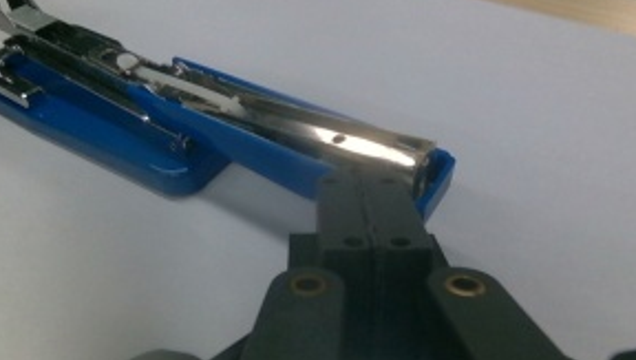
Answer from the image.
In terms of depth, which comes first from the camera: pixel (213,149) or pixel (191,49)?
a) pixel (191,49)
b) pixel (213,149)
b)
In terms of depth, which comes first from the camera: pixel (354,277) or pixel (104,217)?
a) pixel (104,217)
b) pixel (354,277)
b)
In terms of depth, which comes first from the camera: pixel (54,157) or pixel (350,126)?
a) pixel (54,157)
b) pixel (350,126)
b)
